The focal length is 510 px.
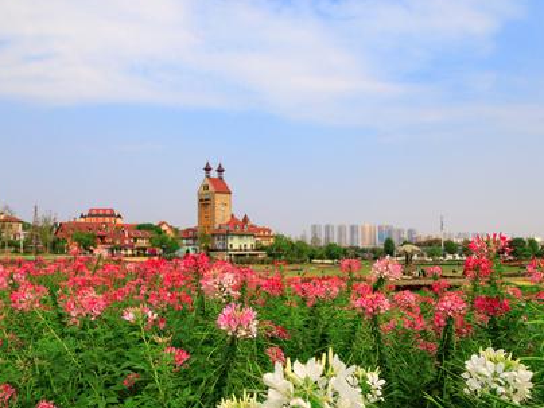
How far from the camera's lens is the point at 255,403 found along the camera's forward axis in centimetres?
147

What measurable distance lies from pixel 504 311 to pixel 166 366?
2.18m

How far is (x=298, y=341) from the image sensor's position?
347 centimetres

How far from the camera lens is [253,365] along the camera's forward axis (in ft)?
9.44

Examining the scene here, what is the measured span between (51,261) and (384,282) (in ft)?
23.4

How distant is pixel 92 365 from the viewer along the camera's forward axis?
128 inches

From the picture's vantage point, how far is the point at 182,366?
9.67 ft

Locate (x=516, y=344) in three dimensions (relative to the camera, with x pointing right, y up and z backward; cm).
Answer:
(157, -91, -335)

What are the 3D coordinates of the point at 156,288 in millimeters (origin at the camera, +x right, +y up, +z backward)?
(-1089, -807, -4775)

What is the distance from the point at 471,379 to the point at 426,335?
179 centimetres

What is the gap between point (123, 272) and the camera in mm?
6348

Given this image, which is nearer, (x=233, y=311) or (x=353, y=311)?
(x=233, y=311)

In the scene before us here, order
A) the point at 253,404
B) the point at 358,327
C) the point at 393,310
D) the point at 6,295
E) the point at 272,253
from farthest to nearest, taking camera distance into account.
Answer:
1. the point at 272,253
2. the point at 6,295
3. the point at 393,310
4. the point at 358,327
5. the point at 253,404

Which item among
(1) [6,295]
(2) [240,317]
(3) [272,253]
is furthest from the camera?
(3) [272,253]

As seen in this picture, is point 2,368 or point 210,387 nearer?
point 210,387

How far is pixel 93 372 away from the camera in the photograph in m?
3.16

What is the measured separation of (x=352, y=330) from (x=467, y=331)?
70 centimetres

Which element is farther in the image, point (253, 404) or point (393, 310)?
point (393, 310)

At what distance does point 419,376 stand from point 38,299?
9.26 ft

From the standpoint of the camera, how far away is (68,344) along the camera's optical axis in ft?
10.7

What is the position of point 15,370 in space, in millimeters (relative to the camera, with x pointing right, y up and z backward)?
(-1748, -1140, -3373)

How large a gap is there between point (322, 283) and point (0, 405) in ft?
8.07

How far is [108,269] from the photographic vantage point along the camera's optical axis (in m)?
6.29
